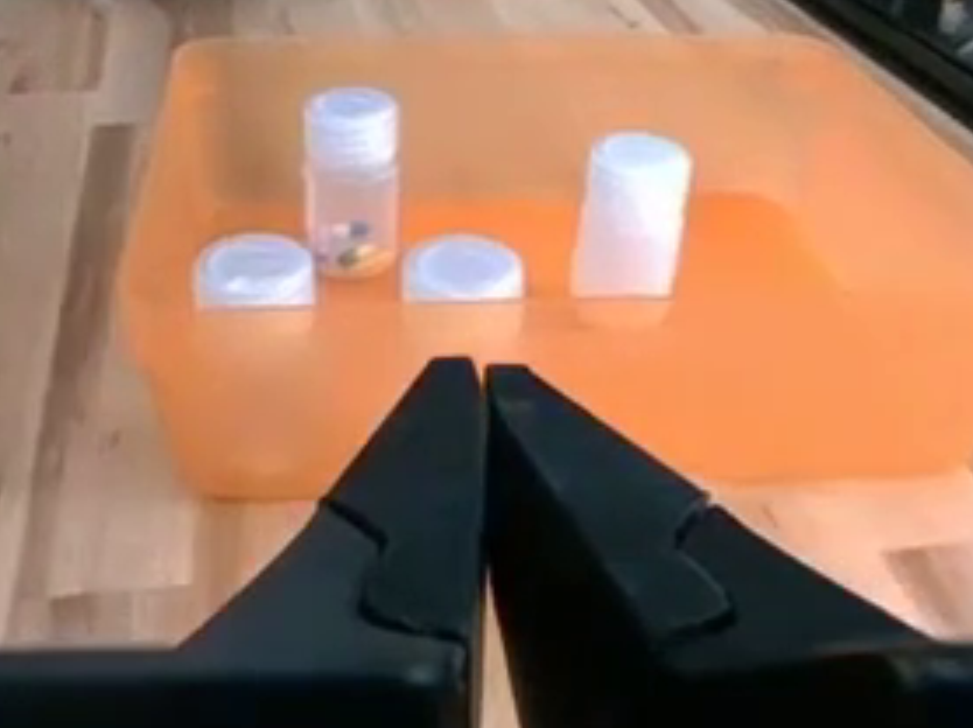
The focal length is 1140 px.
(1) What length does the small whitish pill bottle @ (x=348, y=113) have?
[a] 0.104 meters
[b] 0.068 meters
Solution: b
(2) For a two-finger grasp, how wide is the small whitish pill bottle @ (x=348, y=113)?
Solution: 0.031 meters
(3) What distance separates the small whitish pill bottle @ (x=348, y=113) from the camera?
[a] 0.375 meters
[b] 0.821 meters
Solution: a
